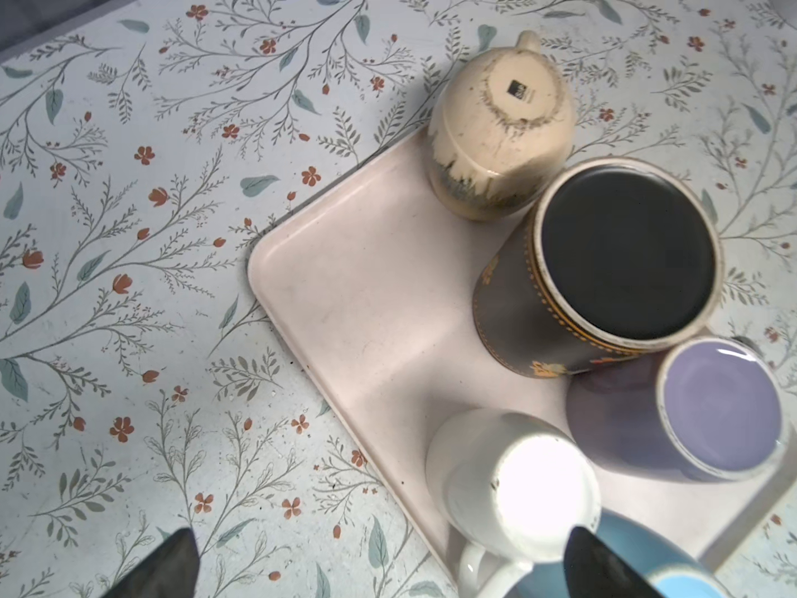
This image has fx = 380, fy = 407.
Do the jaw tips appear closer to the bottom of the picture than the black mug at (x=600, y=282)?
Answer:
yes
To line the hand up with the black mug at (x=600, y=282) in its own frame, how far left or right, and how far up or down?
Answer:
11.4 cm to the right, 2.3 cm up
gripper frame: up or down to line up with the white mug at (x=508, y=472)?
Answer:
down
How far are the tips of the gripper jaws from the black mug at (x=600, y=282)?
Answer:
16.9 cm
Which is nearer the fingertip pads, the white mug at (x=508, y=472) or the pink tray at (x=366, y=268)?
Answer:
the white mug
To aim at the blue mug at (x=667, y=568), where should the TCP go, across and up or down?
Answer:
13.5 cm to the right, 8.2 cm down
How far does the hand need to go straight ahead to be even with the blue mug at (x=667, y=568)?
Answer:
4.7 cm
